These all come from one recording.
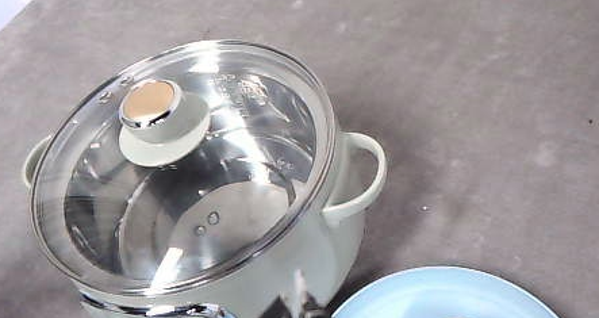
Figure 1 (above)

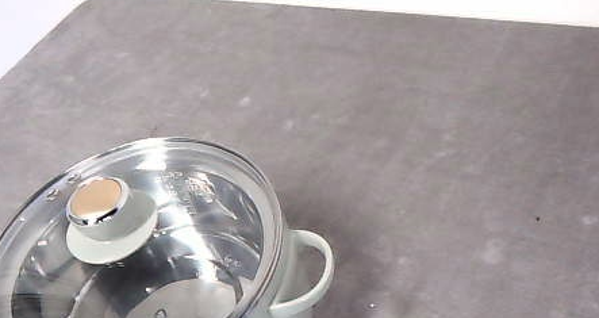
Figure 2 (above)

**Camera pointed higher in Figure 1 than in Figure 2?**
No.

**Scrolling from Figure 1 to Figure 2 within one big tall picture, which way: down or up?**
Up.

